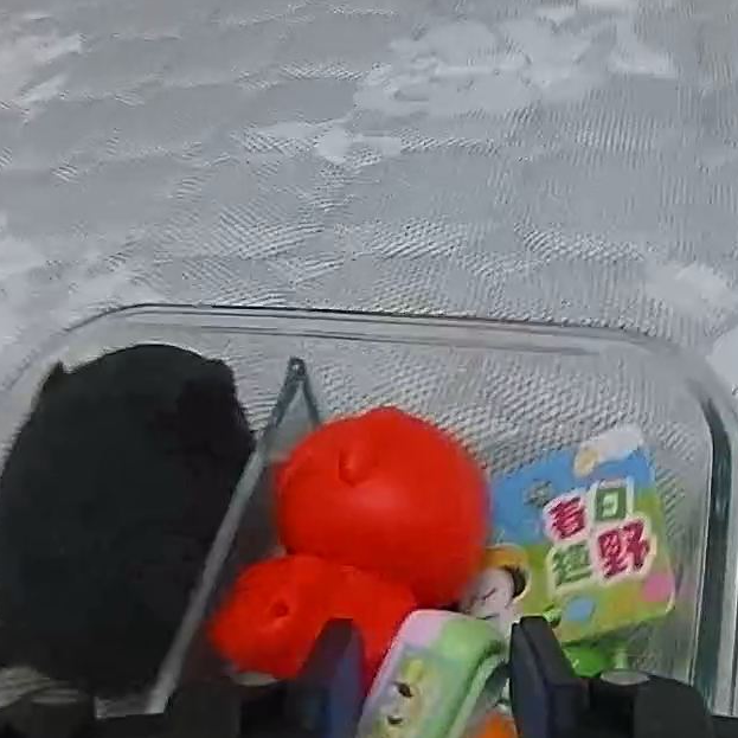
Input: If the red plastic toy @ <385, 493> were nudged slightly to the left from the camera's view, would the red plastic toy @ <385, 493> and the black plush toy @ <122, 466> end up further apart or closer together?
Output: closer together
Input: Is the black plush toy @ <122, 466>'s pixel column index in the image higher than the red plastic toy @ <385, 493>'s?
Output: no
